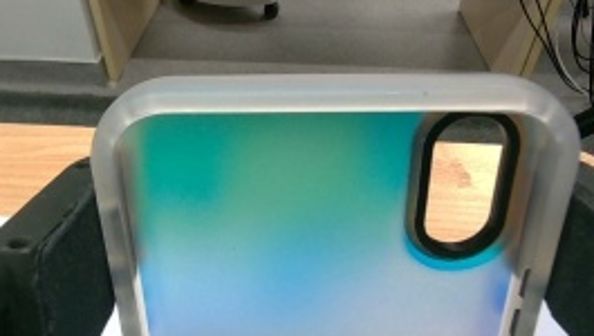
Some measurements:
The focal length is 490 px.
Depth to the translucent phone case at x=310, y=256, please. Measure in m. About 0.091 meters.
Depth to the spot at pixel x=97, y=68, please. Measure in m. About 1.380 meters.
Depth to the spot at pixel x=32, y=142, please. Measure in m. About 0.308 meters.
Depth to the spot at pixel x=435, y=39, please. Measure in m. About 1.668 meters.
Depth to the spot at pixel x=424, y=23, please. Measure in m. About 1.757 meters.
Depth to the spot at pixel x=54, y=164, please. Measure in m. About 0.293 meters.
